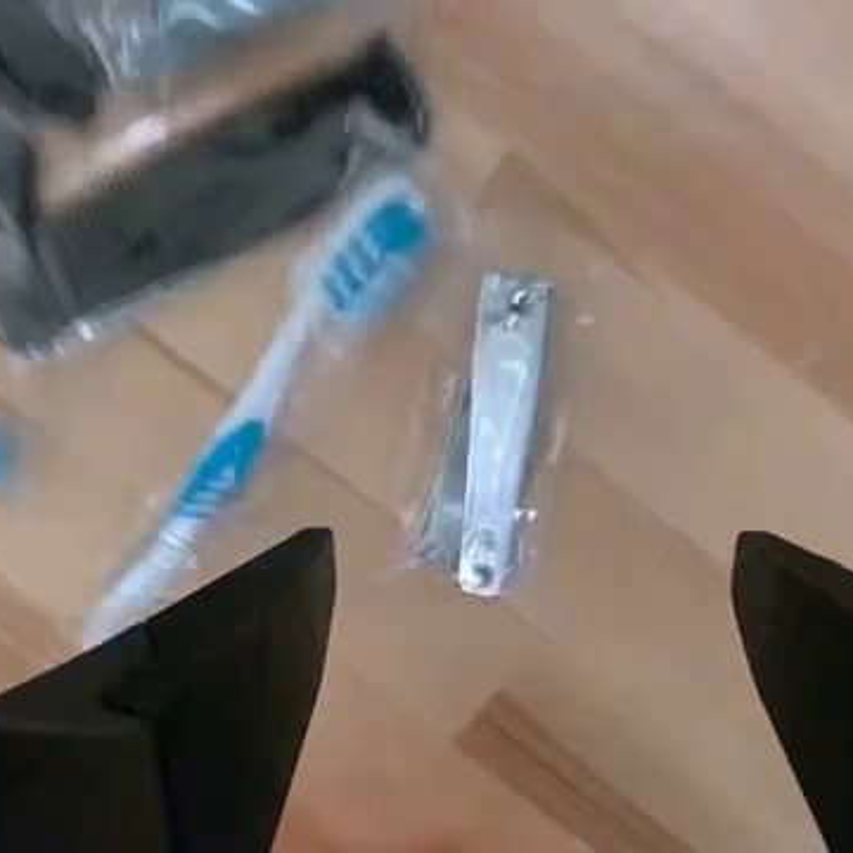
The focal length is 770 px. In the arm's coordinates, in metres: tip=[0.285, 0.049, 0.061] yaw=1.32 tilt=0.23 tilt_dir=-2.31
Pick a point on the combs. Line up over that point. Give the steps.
Combs: pixel (181, 176)
Spot straight below the gripper: (571, 429)
Offset right in the picture ≈ -0.093 m
Offset up in the picture ≈ 0.058 m
Picture right, in the arm's axes = (cos(yaw), sin(yaw)) = (cos(1.32), sin(1.32)) = (0.248, 0.969)
Picture up, in the arm's axes = (-sin(yaw), cos(yaw)) = (-0.969, 0.248)
Move = offset right · picture right + offset up · picture up = -0.093 · (0.248, 0.969) + 0.058 · (-0.969, 0.248) = (-0.079, -0.076) m
Goal = tip + move = (0.285, 0.049) + (-0.079, -0.076) = (0.206, -0.027) m
Length of the move = √((-0.079)² + (-0.076)²) = 0.110 m
Already lined up (within 0.02 m)? 0.110 ≥ 0.02, so no
